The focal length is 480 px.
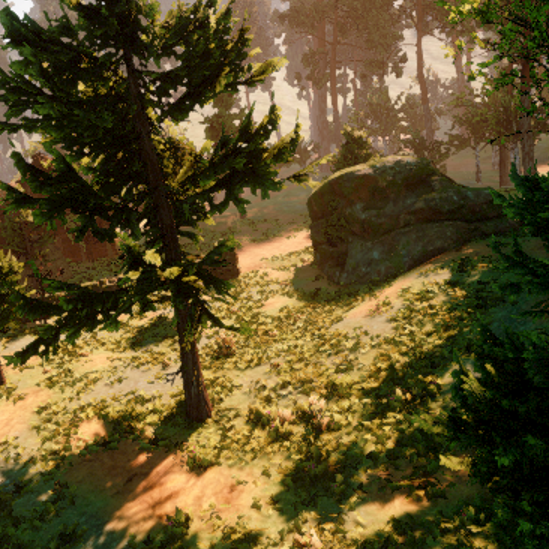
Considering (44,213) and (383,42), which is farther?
(383,42)

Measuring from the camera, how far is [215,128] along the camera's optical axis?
1387 inches

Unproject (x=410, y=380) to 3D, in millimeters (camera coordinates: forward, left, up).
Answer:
(12444, -3092, -2398)

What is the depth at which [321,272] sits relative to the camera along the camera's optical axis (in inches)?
949

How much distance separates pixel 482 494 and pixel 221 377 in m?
7.70

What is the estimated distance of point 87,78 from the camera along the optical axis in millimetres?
9646

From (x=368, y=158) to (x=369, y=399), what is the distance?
53.4 feet

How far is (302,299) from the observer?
20733 mm

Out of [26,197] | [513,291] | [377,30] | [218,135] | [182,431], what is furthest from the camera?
[377,30]

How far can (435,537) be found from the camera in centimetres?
889

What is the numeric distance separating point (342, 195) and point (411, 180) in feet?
9.15

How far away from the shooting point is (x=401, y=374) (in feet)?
43.7

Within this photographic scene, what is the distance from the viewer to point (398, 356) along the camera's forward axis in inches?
552

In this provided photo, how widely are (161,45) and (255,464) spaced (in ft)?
31.7

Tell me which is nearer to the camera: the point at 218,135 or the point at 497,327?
the point at 497,327

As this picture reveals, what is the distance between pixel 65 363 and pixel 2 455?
471 centimetres

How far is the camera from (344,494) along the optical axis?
1035 cm

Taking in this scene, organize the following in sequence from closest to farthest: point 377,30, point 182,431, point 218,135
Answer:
point 182,431 → point 218,135 → point 377,30

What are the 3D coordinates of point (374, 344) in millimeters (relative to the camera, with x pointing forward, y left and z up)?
(14803, -2742, -1896)

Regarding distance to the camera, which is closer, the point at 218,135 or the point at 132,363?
the point at 132,363

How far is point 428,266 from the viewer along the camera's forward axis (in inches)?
725

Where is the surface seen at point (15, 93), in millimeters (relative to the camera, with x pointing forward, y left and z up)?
(8775, 5283, 3689)

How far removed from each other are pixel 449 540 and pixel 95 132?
33.7ft
